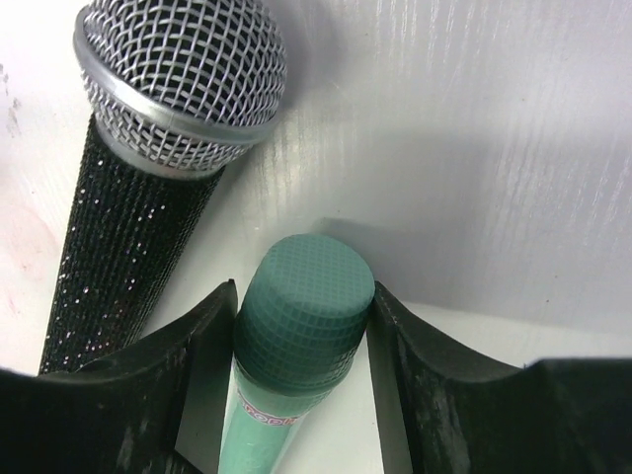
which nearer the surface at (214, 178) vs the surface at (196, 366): The surface at (196, 366).
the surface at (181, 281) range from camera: 7 in.
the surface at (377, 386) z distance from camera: 4 in.
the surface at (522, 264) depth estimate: 5 in.
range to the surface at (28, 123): 6 in.
